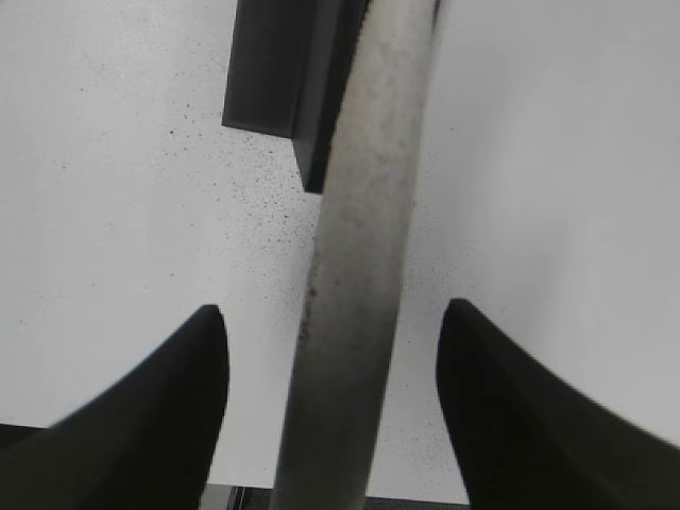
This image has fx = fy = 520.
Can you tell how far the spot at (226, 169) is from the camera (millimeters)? Along the camera's viewing axis, the spot at (226, 169) is 229 mm out.
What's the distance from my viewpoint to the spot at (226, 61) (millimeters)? The spot at (226, 61) lies at roughly 216 mm from the camera.
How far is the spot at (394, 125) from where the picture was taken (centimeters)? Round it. In camera coordinates, the spot at (394, 125) has a depth of 9 cm.
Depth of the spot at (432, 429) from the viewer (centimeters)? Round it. Looking through the camera, the spot at (432, 429) is about 28 cm away.
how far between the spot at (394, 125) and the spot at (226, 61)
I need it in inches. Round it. The real-world distance between the spot at (394, 125) and the spot at (226, 61) is approximately 6 in.
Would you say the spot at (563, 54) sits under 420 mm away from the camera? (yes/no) yes
